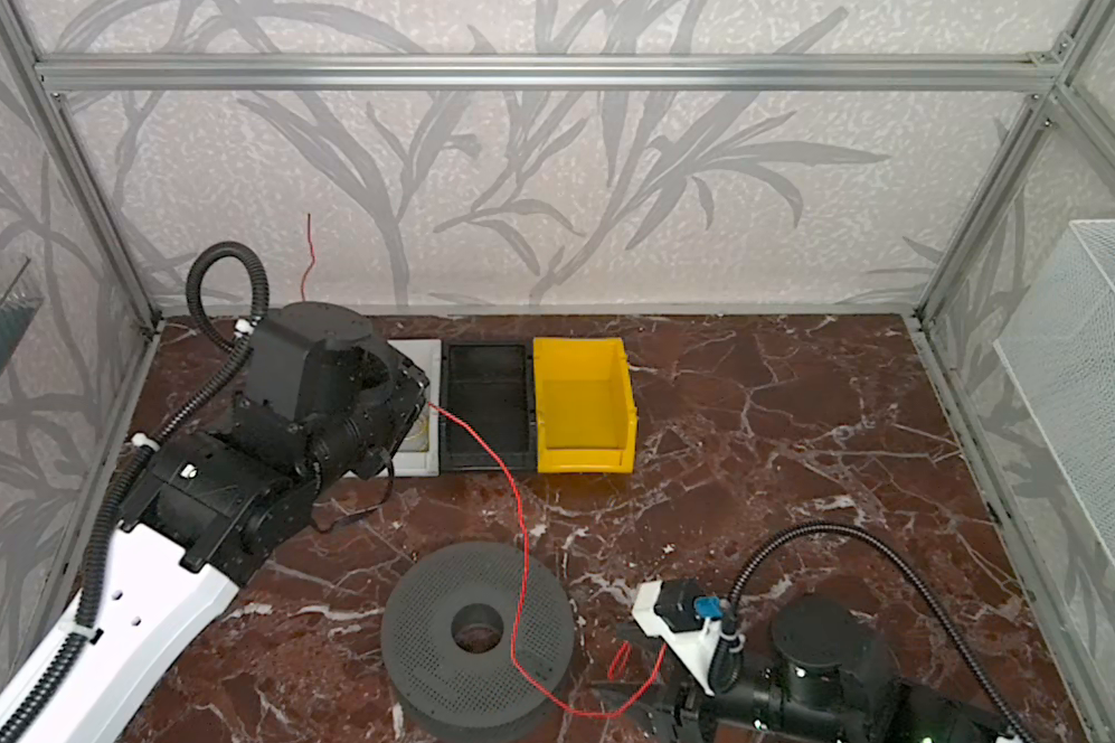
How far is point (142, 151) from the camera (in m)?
1.068
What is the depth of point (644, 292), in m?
1.258
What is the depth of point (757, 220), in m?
1.171
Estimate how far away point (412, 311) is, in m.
1.256
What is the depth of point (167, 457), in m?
0.471
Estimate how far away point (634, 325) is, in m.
1.231
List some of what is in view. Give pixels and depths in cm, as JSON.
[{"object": "yellow plastic bin", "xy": [580, 387], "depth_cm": 114.0}]
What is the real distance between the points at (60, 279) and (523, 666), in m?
0.763
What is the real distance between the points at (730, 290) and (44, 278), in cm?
95.2
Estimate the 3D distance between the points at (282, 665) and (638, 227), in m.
0.738
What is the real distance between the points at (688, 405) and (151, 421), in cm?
73.1
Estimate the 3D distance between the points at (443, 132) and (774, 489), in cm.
62.1
